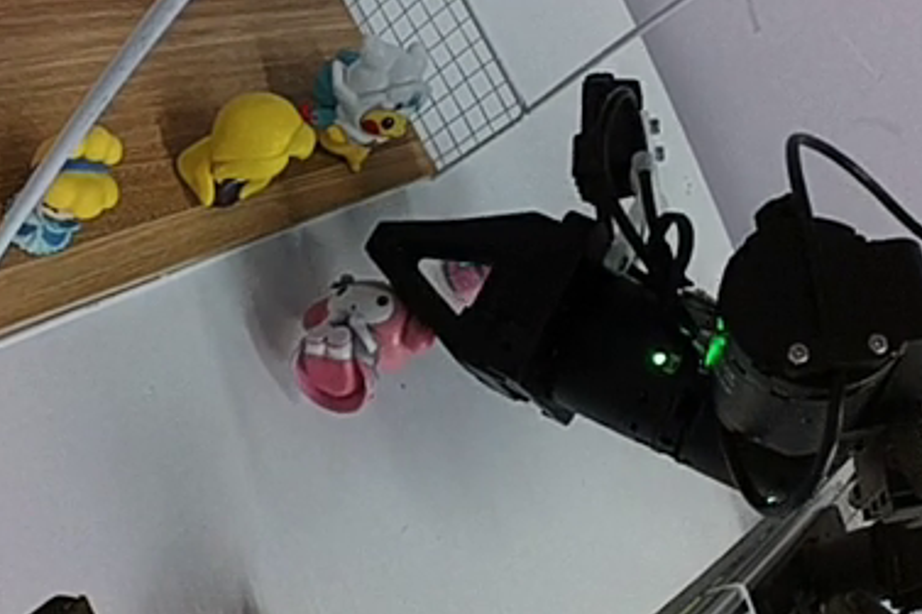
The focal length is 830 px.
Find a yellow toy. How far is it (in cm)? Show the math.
Position in the image: (265, 133)
Edges: (217, 113), (269, 182)
Size in the image = sqrt((269 - 217)^2 + (182 - 113)^2) = 86 px
True size ≈ 3.4 cm
Depth = focal length * true size / size in the image = 830 * 3.4 / 86 = 32.8 cm
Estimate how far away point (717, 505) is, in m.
0.556
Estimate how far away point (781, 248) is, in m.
0.228
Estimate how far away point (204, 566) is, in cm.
28.0
